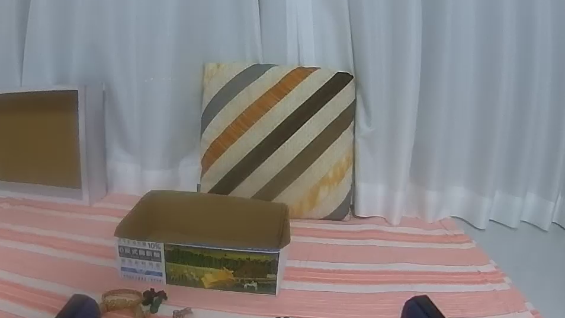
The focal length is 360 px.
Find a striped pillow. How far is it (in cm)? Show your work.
Position in the image: (277, 130)
Edge pixels: (201, 136), (353, 145)
Size in the image = √((353 − 201)² + (145 − 136)²) = 152 px
True size ≈ 38.8 cm
Distance from the camera = focal length × true size ÷ size in the image = 360 × 38.8 ÷ 152 = 91.9 cm
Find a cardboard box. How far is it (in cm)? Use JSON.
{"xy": [172, 221], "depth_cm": 77.1}
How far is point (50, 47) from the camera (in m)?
0.89
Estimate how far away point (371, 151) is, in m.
0.90
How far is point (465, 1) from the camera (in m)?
0.76
